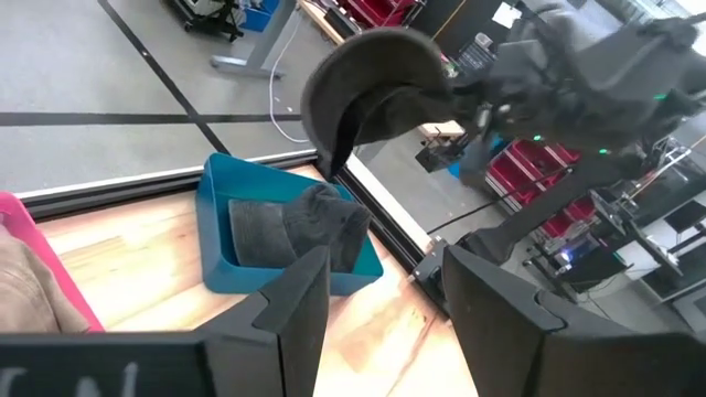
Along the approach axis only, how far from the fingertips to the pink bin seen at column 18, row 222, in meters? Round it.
0.18 metres
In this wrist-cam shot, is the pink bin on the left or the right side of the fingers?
left
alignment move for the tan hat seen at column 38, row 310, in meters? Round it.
0.23 metres to the left and 0.10 metres down
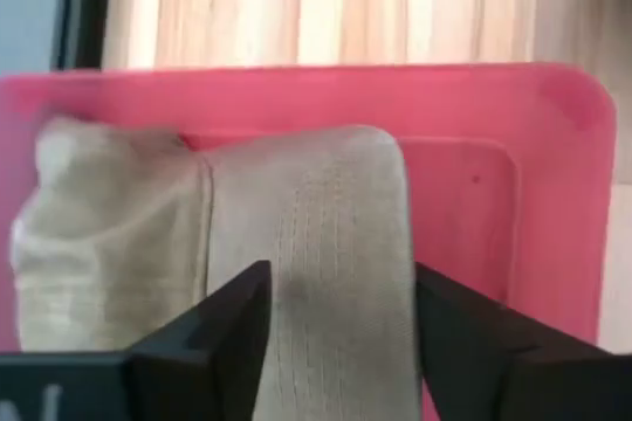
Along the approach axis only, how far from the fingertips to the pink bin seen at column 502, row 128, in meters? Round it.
0.08 metres
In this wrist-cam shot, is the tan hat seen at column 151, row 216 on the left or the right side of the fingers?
left
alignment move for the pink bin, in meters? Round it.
0.08 metres to the right and 0.03 metres up
